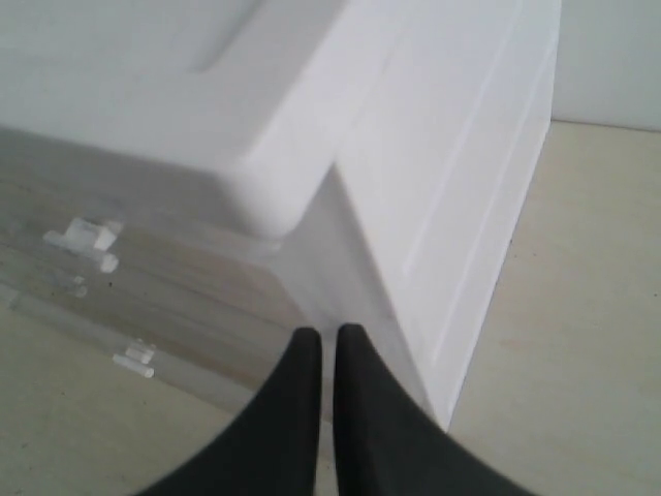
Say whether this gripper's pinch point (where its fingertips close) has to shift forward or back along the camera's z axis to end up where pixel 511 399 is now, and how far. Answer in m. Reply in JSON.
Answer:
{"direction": "forward", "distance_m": 0.149}

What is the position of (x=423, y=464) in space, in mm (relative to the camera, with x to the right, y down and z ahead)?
(12, 30, 66)

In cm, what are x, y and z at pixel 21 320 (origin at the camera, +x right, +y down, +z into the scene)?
(-24.3, 7.3, 40.6)

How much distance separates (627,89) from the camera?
0.320 meters

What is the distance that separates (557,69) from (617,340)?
172 mm

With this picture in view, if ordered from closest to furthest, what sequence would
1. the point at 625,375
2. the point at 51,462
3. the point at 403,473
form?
1. the point at 403,473
2. the point at 625,375
3. the point at 51,462

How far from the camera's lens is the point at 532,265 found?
1.015 ft

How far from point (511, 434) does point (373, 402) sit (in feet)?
0.692

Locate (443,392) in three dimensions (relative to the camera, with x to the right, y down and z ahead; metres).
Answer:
(0.053, 0.076, 0.237)

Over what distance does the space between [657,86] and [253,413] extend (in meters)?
0.333

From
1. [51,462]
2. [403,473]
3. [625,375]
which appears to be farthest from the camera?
[51,462]

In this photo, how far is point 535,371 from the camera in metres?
0.274

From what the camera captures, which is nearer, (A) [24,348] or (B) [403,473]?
(B) [403,473]

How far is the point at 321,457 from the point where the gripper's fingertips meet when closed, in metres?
0.185

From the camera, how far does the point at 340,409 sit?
95 mm

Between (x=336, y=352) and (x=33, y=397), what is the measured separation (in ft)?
1.128

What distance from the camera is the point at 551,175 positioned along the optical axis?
342mm

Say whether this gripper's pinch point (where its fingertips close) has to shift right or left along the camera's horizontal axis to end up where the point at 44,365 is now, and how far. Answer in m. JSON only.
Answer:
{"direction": "left", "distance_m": 0.205}

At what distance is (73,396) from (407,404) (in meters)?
0.335

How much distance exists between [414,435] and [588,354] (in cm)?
23.6

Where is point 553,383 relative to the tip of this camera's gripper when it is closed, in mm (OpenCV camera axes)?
(117, 50, 148)

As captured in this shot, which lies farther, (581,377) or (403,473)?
(581,377)

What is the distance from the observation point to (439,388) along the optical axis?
0.740ft

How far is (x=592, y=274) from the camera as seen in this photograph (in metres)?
0.296

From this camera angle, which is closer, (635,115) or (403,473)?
(403,473)

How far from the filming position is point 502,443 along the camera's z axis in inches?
10.19

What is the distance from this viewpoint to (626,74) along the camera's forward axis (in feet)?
1.026
